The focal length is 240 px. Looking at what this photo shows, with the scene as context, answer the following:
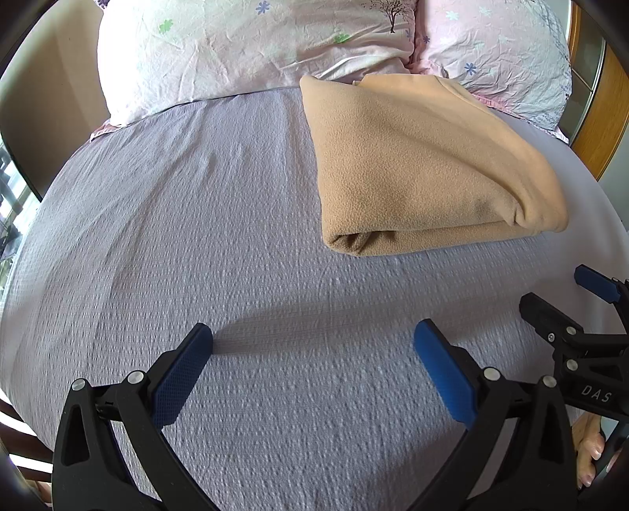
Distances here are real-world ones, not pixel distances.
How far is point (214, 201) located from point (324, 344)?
5.05 inches

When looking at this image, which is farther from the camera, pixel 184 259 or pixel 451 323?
pixel 184 259

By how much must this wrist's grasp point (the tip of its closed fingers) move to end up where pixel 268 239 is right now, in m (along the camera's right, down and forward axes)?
(-0.028, -0.046, 0.022)

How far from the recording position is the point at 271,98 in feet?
0.889

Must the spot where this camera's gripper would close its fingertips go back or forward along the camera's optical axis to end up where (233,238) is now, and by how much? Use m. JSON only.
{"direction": "forward", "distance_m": 0.022}

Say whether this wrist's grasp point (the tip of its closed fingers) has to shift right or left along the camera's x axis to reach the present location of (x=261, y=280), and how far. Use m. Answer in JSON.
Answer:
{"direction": "left", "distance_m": 0.030}

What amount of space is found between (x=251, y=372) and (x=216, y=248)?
0.080 m

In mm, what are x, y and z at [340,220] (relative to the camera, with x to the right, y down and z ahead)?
(14, -19, 125)

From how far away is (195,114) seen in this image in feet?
0.858

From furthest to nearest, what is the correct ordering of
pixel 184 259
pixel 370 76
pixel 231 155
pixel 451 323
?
pixel 370 76 → pixel 231 155 → pixel 184 259 → pixel 451 323

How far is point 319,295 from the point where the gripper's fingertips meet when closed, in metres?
0.015

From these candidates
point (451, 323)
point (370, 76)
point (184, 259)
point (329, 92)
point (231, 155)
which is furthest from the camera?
point (370, 76)

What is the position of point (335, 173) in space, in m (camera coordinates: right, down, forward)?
(0.012, -0.047, 0.131)

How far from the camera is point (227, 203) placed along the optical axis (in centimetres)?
16.8

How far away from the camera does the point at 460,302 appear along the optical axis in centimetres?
13.0

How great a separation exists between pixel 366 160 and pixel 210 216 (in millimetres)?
112

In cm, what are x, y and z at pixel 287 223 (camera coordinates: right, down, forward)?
(-1.7, -2.2, 15.9)

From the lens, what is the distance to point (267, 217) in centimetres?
16.1

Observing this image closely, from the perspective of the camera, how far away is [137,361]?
0.362ft

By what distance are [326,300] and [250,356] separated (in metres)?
0.052

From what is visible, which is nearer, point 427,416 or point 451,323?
point 427,416

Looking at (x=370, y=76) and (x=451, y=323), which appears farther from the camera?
(x=370, y=76)

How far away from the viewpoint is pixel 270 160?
0.193 metres

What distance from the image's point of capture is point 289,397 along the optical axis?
106mm

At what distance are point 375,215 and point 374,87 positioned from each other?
0.236m

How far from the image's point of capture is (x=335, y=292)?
5.32 inches

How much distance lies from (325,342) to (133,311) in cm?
12.7
